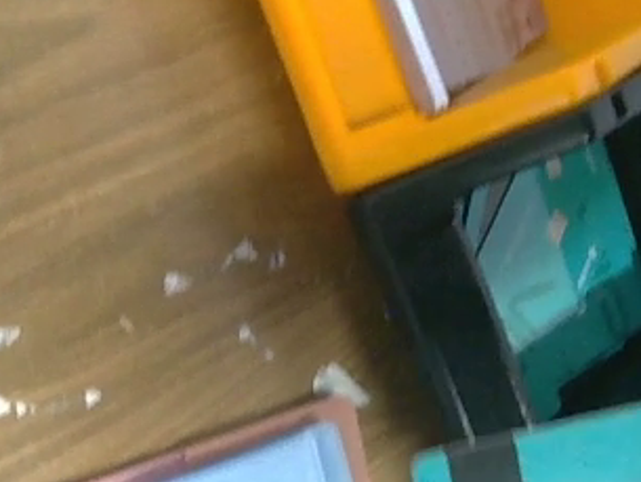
Which has more distance from the camera: pixel (482, 47) or pixel (358, 356)?
pixel (482, 47)
dist pixel (358, 356) to pixel (421, 81)? (Unit: centimeters) Digits only.
8.8
Work out how far pixel (198, 177) is from pixel (104, 314). (Unit: centimeters) Digits only.
4.9
Pixel (421, 81) — depth? (Unit: centimeters) Digits only.
22.0
Along the viewing direction, how far away is pixel (198, 177)? (Unit: centimeters) Digits only.
23.2
What is the distance between the camera and pixel (370, 382)? (Unit: centimeters) Digits only.
25.9
Estimate depth: pixel (104, 314). (Unit: centimeters) Digits only.
20.6
From where this photo was taken, how far away is pixel (347, 171)? (Unit: centimeters) Digits only.
22.7
